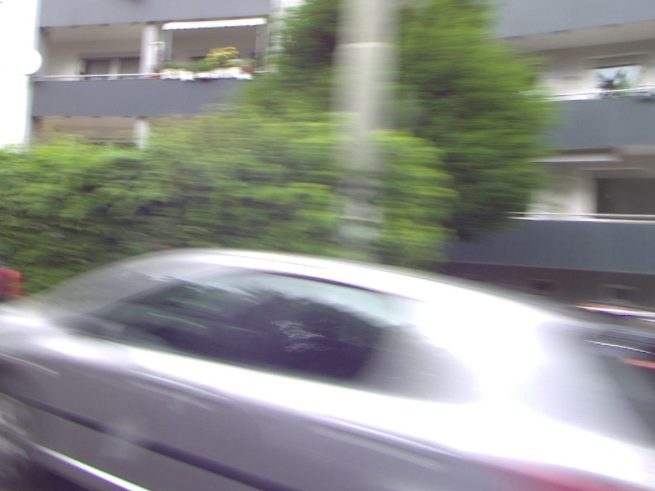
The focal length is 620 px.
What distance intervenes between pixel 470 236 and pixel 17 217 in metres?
7.83

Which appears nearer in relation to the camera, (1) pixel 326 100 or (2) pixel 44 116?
(1) pixel 326 100

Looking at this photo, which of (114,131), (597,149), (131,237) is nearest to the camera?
(131,237)

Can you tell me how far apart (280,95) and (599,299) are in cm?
1026

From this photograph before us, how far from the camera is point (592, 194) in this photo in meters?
16.5

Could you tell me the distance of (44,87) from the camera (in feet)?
59.8

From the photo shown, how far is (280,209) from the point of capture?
7.34 meters

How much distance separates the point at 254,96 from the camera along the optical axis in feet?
35.6

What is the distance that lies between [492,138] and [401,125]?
1.49 m

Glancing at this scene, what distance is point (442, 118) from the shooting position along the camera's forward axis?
9.51 m

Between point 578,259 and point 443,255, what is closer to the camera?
point 578,259

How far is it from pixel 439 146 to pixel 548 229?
677cm

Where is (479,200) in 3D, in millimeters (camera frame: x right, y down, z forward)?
(2281, -671, 9785)

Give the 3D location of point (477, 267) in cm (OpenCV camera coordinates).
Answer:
(398, 56, 1744)

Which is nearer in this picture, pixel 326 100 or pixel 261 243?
pixel 261 243

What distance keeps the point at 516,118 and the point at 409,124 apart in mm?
1765

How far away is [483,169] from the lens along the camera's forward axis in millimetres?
9789

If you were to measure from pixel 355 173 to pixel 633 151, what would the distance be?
429 inches

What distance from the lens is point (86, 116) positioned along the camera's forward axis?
1793 cm

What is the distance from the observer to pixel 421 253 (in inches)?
280

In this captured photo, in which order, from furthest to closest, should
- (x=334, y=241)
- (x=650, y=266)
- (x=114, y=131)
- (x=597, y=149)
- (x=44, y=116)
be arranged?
(x=114, y=131) → (x=44, y=116) → (x=597, y=149) → (x=650, y=266) → (x=334, y=241)

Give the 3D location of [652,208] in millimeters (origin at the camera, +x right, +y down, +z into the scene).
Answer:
(7669, -862, 15840)

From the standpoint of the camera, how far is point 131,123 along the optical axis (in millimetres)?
18540
